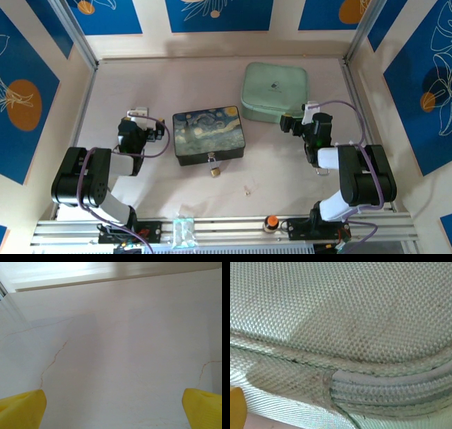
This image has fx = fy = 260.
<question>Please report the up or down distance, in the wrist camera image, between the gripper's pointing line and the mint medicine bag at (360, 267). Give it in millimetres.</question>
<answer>Up 39 mm</answer>
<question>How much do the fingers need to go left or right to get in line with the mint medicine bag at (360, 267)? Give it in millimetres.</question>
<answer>Left 6 mm</answer>
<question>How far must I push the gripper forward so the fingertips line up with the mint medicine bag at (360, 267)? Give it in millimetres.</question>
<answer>~32 mm</answer>
